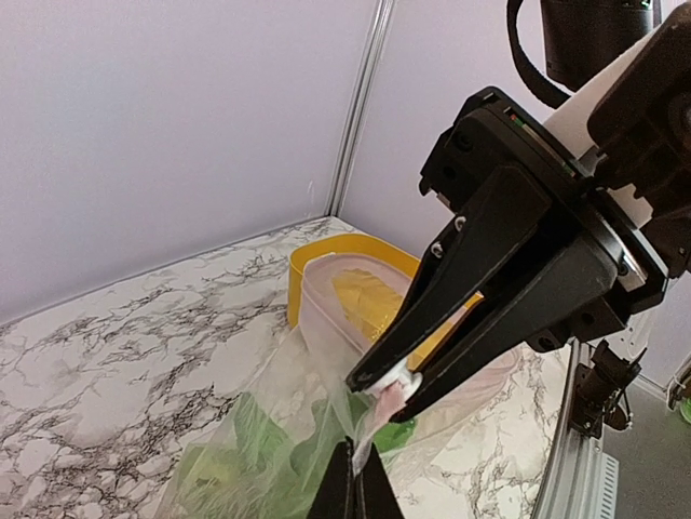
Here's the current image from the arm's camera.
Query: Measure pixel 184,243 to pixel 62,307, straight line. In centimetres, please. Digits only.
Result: 27.3
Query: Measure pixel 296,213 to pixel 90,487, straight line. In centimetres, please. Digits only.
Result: 75.8
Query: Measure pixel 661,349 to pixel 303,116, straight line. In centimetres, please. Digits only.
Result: 97.7
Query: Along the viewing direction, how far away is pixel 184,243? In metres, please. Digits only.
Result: 0.664
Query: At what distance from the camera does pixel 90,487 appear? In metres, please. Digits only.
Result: 0.260
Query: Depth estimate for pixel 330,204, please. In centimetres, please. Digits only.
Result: 102.1
